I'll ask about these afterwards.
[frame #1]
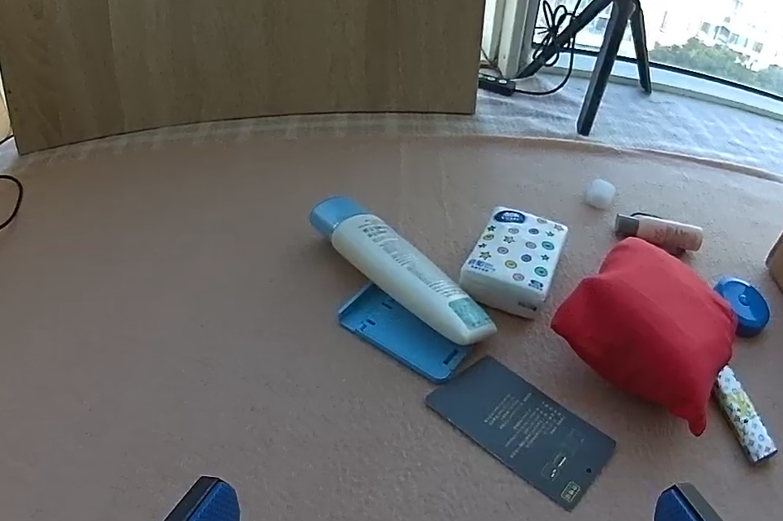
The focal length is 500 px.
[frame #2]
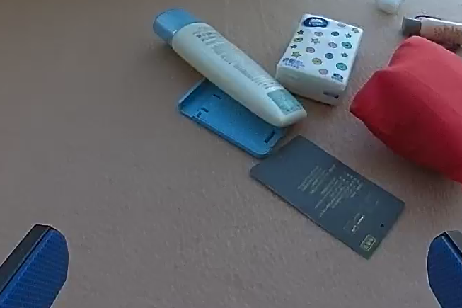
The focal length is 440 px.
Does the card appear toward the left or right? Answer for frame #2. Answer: right
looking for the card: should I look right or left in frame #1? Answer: right
